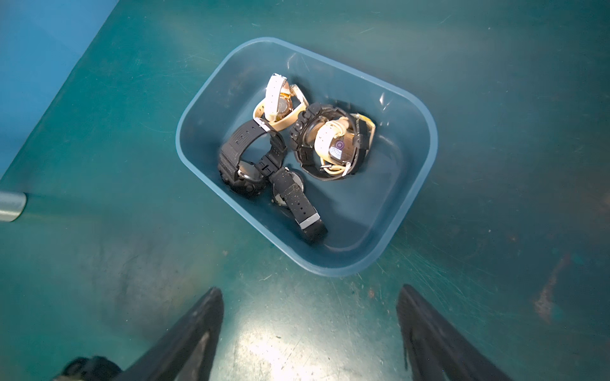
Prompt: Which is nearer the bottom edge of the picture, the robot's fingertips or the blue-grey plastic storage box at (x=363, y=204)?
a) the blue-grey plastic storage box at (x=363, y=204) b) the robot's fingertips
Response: b)

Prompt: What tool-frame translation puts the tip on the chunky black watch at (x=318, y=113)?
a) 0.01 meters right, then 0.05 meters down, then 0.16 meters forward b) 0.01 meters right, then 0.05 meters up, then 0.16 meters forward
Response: b)

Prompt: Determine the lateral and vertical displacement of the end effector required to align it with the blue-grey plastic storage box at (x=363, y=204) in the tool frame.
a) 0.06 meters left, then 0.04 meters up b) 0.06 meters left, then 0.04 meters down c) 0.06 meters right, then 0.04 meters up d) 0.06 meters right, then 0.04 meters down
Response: d)

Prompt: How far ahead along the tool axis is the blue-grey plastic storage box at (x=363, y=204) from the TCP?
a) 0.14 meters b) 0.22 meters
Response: a)

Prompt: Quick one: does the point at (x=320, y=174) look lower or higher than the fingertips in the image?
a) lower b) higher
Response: b)

